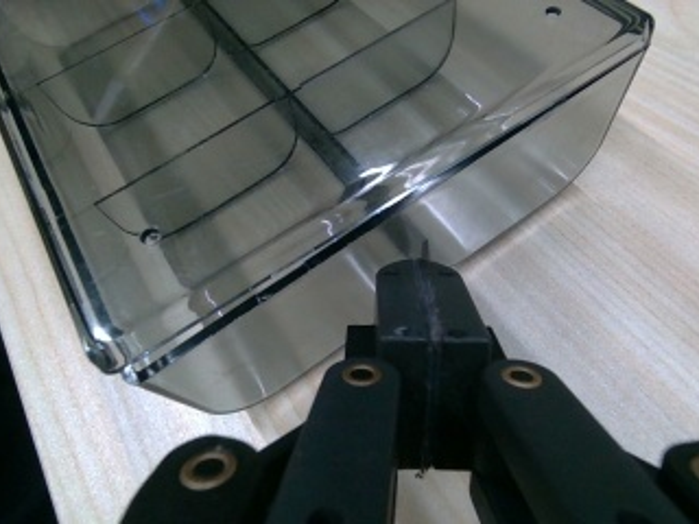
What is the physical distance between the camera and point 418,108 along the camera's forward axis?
0.157 m

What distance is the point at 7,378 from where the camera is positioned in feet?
0.757

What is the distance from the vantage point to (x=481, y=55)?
0.539ft

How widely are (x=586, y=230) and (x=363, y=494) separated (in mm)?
107

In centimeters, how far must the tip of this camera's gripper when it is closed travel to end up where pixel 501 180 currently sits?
3.3

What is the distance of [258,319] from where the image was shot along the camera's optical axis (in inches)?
3.57

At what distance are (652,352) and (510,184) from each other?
5.3 centimetres

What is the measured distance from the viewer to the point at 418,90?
0.161 m

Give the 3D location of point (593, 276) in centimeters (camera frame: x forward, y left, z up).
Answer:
(12.2, -6.4, -0.4)

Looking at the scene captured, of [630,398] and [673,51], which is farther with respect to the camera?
[673,51]

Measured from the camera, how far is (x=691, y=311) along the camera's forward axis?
0.114 m

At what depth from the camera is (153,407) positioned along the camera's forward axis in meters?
0.125

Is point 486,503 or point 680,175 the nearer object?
point 486,503

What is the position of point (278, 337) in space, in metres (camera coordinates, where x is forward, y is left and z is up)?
(0.100, 0.015, -0.016)

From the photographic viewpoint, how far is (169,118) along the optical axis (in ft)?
0.566

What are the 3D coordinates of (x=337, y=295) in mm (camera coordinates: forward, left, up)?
(83, 2, -6)

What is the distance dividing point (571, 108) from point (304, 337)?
0.242 ft

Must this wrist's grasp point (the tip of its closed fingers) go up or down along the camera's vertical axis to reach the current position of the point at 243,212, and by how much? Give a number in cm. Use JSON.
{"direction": "up", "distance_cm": 2.2}

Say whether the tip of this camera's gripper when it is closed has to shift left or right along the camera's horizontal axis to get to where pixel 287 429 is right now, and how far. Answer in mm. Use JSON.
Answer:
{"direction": "left", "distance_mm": 28}

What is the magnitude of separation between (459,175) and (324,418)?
55 millimetres

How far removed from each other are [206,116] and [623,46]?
0.131m

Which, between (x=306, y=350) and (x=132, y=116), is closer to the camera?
(x=306, y=350)

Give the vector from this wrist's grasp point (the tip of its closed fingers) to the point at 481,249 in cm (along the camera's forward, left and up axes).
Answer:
(1.9, -2.4, 1.0)

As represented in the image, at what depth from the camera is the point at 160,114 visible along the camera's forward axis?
0.174 meters

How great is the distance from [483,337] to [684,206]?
94 mm

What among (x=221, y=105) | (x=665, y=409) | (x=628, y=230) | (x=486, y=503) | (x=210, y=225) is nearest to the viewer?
(x=486, y=503)

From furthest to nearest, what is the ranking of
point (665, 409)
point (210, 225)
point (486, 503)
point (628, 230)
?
1. point (210, 225)
2. point (628, 230)
3. point (665, 409)
4. point (486, 503)
